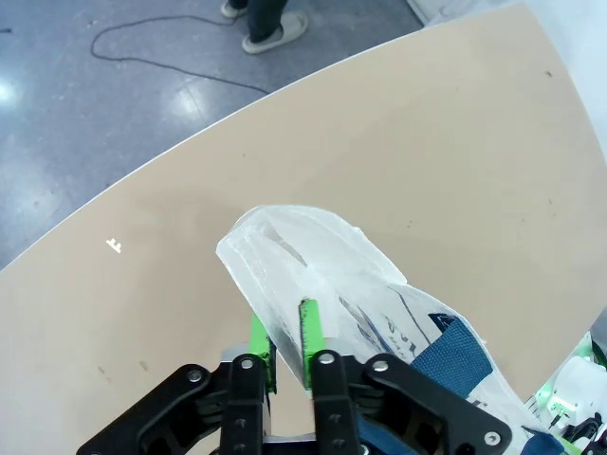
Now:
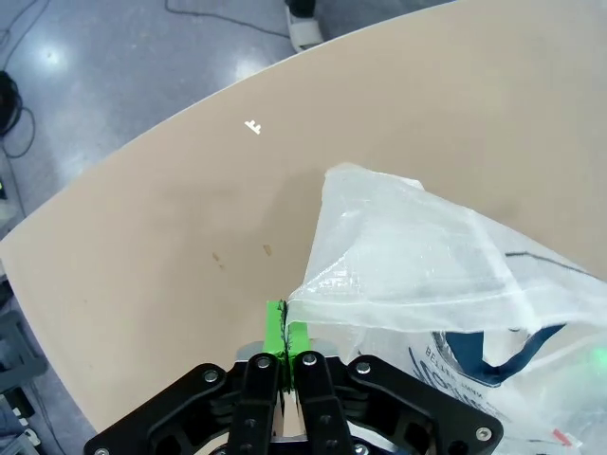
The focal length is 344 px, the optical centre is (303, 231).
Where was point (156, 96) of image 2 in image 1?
[85, 149]
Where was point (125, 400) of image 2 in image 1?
out of view
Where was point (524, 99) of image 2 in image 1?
[428, 168]
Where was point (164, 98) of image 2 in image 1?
[93, 151]
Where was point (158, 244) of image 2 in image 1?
[57, 358]
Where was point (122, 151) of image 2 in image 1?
[14, 270]
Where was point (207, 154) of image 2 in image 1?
[82, 275]
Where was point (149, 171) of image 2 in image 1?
[37, 290]
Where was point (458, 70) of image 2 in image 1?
[342, 150]
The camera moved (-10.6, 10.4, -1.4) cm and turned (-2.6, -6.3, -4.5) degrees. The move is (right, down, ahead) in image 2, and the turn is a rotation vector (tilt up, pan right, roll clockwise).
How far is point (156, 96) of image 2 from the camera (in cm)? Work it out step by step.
Same point in image 1: (85, 149)
Lens distortion: too large to triangulate
Depth by eye: about 118.0 cm
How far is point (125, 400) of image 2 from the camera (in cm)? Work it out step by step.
Same point in image 1: out of view, so can't triangulate
Depth by eye: about 38.9 cm
